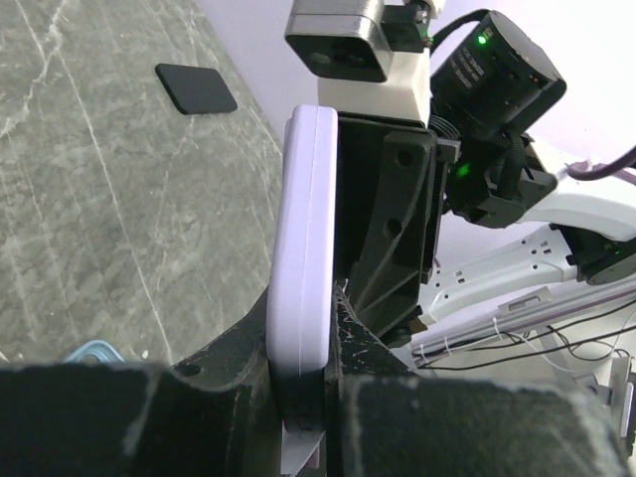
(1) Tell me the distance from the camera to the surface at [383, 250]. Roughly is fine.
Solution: 20 cm
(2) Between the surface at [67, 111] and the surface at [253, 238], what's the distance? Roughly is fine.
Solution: 26 cm
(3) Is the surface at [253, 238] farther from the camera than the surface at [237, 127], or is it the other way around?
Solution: the surface at [237, 127]
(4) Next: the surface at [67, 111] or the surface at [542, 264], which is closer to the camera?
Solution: the surface at [67, 111]
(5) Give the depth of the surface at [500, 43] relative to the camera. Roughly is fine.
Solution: 23 cm
